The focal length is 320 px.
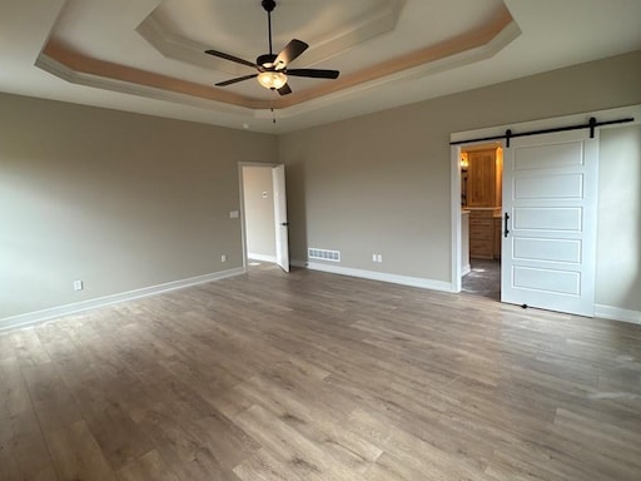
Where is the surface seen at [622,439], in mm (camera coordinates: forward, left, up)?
(1883, -1751, -1139)

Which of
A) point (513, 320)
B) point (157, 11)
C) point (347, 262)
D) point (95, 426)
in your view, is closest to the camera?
point (95, 426)

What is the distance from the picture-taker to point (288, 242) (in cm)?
668

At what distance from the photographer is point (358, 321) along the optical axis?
12.4ft

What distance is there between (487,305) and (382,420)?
103 inches

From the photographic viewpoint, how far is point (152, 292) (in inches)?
204

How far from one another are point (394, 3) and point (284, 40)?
4.13 feet

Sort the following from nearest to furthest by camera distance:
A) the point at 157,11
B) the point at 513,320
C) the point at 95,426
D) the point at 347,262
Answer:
the point at 95,426 < the point at 157,11 < the point at 513,320 < the point at 347,262

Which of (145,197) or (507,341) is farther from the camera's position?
(145,197)

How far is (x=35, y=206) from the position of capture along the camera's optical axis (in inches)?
163

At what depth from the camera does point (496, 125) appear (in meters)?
3.92

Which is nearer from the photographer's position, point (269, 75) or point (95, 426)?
point (95, 426)

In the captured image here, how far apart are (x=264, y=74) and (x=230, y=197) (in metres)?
3.45

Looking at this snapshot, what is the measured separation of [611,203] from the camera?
3.31m

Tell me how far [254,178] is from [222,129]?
2041 mm

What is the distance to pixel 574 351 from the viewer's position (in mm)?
2854

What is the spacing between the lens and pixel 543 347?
2.95 meters

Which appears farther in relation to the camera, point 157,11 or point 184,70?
point 184,70

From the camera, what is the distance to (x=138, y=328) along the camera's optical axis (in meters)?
3.86

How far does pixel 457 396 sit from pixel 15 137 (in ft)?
17.7

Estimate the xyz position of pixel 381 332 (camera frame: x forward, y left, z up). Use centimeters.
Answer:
(345, -65, -96)

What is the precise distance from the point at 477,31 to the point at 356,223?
10.9ft

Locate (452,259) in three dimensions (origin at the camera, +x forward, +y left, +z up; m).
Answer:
(4.56, -1.89, -0.26)
